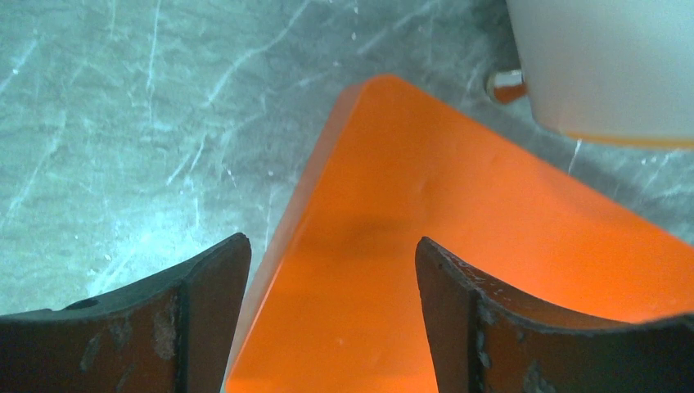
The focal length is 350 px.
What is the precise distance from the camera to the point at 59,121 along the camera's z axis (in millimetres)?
206

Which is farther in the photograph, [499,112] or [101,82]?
[499,112]

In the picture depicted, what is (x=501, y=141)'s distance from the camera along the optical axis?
19.5 cm

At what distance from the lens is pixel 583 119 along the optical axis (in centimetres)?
14.6

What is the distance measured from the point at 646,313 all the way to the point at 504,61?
19.9cm

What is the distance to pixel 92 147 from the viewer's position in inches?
8.38

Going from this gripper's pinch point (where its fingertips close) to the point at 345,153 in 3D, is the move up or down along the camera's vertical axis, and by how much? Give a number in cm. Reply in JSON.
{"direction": "up", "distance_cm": 4.0}

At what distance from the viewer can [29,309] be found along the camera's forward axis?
0.23 m

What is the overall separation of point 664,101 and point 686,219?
0.988ft

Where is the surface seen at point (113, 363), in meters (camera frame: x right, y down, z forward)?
(-0.042, 0.030, 0.062)

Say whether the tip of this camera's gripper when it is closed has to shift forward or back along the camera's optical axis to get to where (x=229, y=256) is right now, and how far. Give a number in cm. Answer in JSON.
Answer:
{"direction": "back", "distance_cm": 2.6}

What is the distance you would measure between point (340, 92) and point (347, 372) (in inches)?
6.79

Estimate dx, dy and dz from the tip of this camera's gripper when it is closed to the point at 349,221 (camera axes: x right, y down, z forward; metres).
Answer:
(0.008, -0.006, 0.034)

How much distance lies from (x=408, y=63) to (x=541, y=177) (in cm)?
11.2

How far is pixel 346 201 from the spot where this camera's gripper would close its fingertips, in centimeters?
3.7

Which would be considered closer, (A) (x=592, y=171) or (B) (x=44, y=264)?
(B) (x=44, y=264)

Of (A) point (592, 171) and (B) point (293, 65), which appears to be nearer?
(B) point (293, 65)

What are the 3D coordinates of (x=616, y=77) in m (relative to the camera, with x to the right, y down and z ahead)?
(0.096, -0.043, 0.124)

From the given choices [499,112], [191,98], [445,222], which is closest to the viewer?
[445,222]

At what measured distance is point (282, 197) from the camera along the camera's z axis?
9.57 inches

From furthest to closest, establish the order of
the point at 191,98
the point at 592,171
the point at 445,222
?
the point at 592,171
the point at 191,98
the point at 445,222

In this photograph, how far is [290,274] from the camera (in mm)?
183

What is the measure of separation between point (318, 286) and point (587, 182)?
24.6 cm

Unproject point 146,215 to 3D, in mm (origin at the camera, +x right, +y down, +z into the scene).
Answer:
(-130, 11, 228)

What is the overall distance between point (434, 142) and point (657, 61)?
0.09 m

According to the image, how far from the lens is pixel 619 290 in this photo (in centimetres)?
23.0

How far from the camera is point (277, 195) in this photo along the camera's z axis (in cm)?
24.2
